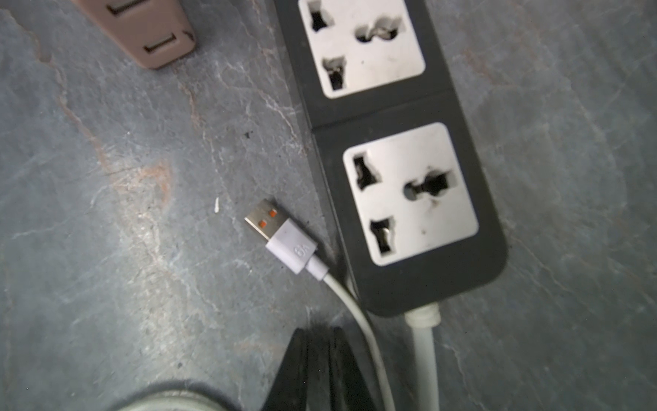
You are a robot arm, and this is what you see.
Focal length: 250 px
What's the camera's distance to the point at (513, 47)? Roughly 11.8 centimeters
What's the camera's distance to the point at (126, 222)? Roughly 9.7 centimeters
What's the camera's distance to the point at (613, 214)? Roughly 11.5 centimeters
